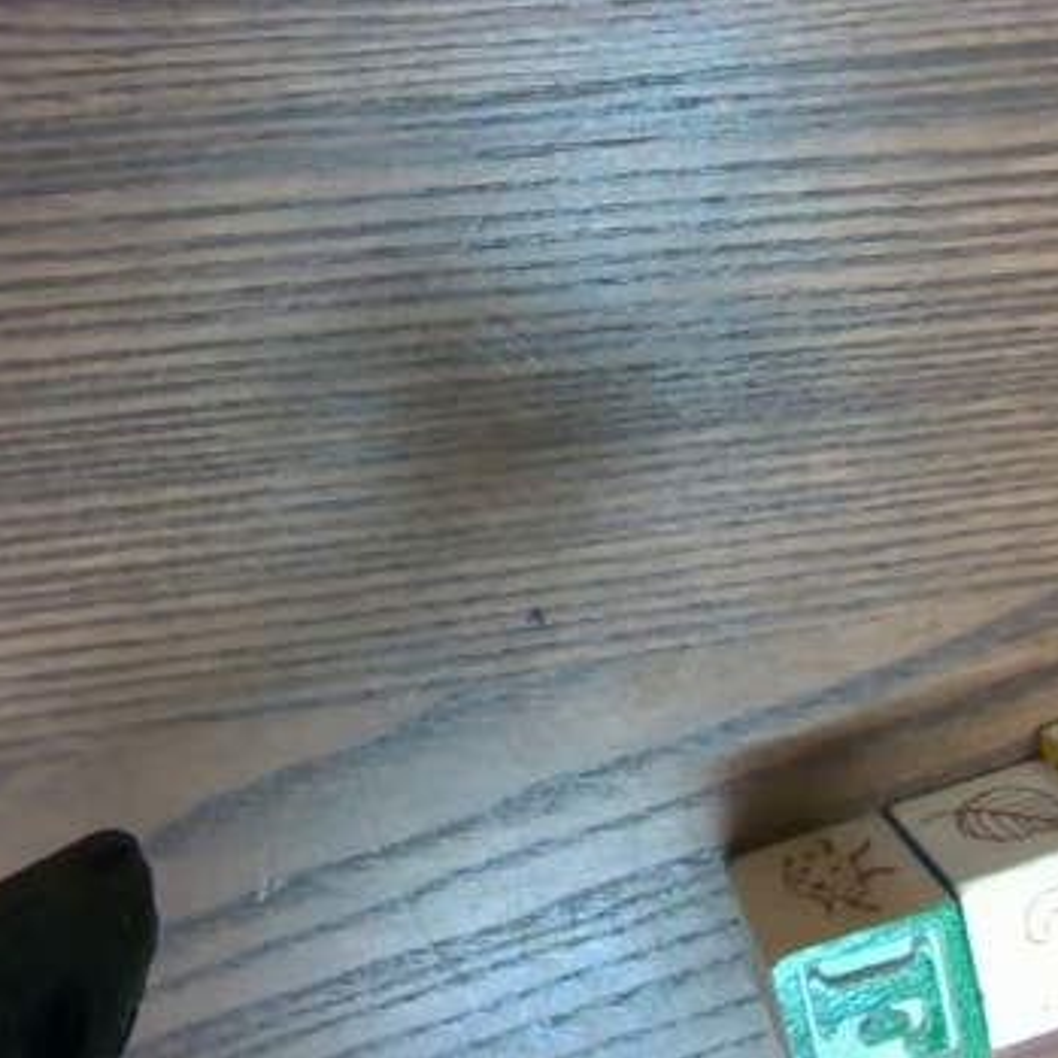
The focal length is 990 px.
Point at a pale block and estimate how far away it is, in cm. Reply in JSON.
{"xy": [1038, 856], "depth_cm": 14.9}
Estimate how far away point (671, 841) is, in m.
0.169
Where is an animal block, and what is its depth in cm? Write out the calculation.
Location: (856, 932)
Edge pixels: (765, 990), (963, 932)
Span in pixels = √((963 - 765)² + (990 - 932)²) = 206 px
Actual span ≈ 3.1 cm
Depth = focal length × actual span / span in pixels = 990 × 3.1 / 206 = 14.9 cm
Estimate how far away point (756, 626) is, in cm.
16.5
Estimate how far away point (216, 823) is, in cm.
15.8
